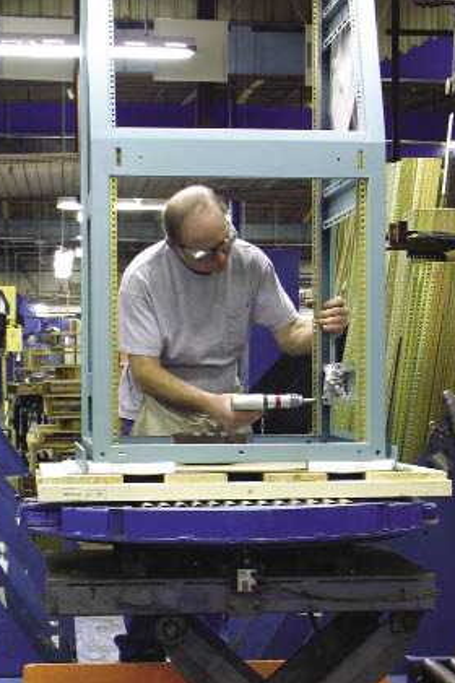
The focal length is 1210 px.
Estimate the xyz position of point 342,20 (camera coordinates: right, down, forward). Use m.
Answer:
(0.41, -1.16, 4.49)

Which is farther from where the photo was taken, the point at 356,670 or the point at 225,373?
the point at 225,373

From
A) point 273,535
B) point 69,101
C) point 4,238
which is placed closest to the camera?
point 273,535

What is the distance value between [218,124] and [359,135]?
39.7 feet

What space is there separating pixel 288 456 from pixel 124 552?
0.66 m

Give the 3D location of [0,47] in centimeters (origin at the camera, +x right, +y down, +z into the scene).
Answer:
(-222, -287, 1214)

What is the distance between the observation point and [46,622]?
20.7 ft

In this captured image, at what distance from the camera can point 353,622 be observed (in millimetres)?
3693

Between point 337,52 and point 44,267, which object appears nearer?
point 337,52

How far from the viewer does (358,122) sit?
3.90 m

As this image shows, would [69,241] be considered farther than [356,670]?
Yes

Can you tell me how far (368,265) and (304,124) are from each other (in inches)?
510

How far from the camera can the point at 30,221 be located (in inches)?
983

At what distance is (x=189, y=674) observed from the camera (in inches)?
136

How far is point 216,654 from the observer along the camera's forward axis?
3.48 m

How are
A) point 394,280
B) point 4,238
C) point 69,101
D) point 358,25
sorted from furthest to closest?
point 4,238 → point 69,101 → point 394,280 → point 358,25

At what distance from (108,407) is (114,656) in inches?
72.1

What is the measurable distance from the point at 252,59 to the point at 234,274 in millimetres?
12504

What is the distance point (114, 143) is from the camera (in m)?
3.68

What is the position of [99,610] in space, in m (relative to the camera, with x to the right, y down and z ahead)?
(-0.36, 0.76, 3.37)

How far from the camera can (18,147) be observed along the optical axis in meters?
19.5

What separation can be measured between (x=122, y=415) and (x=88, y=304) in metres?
0.90

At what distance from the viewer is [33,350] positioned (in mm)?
18936
